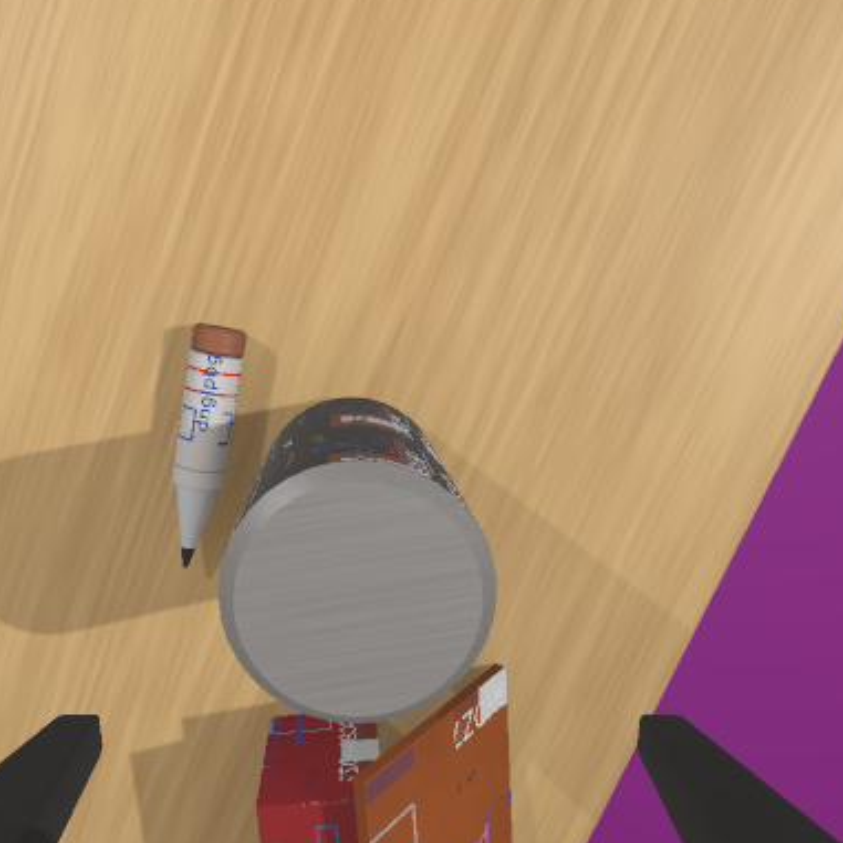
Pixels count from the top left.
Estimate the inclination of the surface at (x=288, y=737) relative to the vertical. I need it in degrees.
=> 0 deg
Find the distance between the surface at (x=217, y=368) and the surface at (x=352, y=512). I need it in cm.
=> 11.5 cm
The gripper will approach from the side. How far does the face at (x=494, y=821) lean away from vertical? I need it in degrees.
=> 40 deg
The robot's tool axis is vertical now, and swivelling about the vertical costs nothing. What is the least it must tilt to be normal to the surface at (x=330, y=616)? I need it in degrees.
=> 0 deg
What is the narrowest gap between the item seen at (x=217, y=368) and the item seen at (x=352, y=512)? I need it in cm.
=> 1.3 cm
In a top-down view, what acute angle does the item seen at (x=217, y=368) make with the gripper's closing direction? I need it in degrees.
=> 79 deg
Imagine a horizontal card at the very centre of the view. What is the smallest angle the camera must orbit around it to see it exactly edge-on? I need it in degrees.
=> 79 deg
